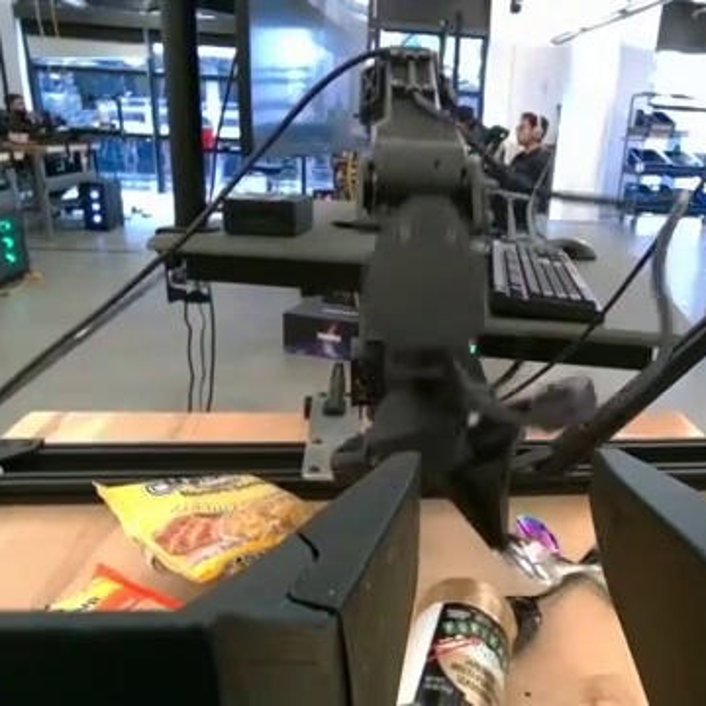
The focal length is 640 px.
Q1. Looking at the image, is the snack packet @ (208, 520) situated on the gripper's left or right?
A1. left

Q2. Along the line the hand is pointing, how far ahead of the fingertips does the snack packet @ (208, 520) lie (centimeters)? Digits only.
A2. 26

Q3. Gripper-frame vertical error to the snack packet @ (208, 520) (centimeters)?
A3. 19 down

